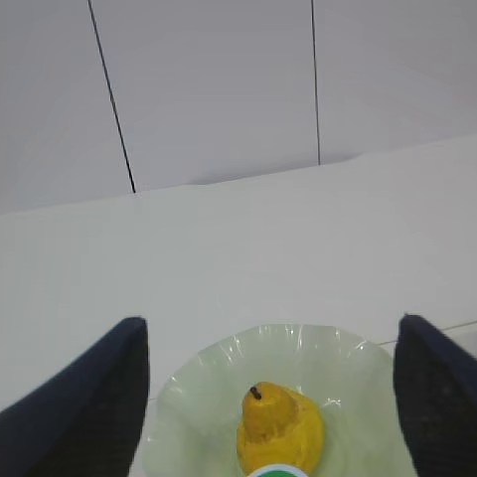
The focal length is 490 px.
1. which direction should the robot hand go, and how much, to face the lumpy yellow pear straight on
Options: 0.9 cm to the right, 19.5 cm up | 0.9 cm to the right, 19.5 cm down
0.9 cm to the right, 19.5 cm down
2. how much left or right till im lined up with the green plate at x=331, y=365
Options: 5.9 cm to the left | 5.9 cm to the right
5.9 cm to the right
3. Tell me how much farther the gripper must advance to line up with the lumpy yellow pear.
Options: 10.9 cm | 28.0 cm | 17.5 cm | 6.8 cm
17.5 cm
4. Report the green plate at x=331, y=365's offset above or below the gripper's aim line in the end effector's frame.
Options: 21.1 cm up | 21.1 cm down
21.1 cm down
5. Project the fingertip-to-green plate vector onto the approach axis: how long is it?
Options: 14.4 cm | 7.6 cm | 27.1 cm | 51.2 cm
27.1 cm
